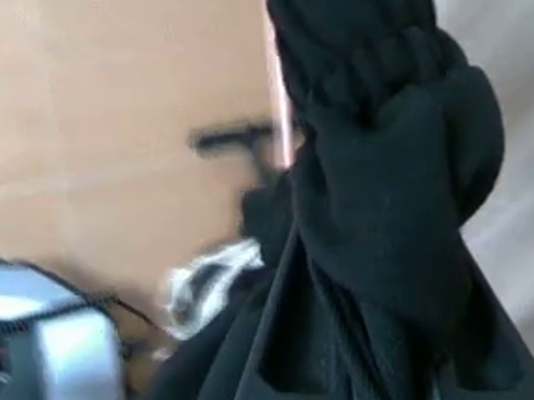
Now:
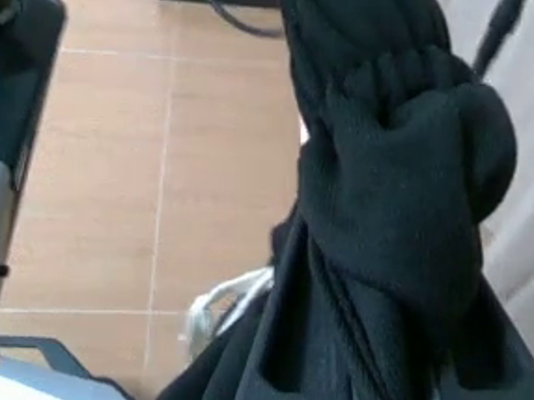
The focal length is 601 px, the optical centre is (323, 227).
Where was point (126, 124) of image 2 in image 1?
out of view
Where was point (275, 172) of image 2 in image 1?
[159, 1]
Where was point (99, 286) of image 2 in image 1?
out of view
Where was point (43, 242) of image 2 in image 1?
out of view
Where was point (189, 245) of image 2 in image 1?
[81, 102]
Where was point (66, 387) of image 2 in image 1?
out of view
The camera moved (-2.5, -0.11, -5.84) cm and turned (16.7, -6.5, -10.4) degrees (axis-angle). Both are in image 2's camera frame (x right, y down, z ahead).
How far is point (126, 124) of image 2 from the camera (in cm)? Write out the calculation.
In image 1: out of view, so can't triangulate
Depth ≈ 145.8 cm
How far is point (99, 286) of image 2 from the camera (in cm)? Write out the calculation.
In image 1: out of view, so can't triangulate
Depth ≈ 122.8 cm
